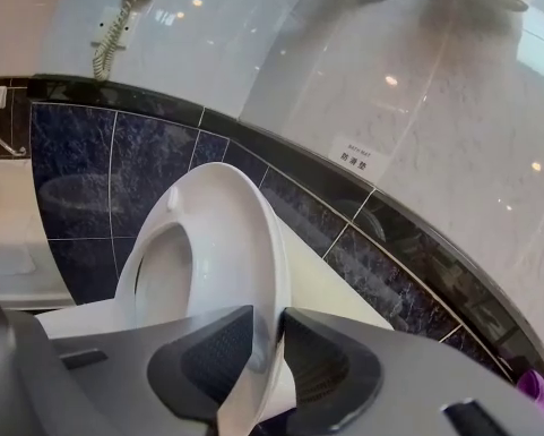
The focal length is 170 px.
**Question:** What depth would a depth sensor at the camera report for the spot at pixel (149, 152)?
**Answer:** approx. 404mm

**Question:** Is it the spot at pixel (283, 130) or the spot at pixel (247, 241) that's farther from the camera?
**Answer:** the spot at pixel (283, 130)

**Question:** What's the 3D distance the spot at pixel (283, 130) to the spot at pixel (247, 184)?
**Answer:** approx. 289mm

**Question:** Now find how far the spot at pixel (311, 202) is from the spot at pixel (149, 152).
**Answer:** approx. 454mm

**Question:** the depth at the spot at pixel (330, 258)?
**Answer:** approx. 291mm

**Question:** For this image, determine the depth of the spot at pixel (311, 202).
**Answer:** approx. 319mm

